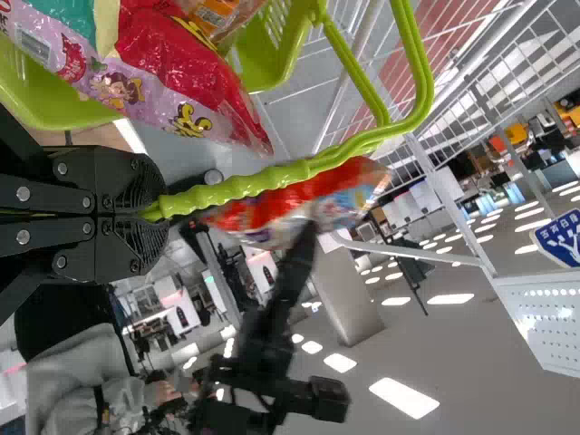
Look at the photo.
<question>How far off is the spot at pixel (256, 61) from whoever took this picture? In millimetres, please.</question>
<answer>386 mm.</answer>
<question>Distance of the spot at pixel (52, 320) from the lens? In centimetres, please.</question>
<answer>138 cm.</answer>
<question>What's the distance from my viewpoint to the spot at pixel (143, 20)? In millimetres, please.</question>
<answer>203 mm.</answer>
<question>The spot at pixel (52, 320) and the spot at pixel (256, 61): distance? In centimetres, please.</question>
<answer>146 cm.</answer>
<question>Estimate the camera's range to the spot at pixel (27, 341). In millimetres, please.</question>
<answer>1365 mm.</answer>
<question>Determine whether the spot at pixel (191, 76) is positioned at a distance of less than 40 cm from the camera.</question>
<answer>Yes.</answer>
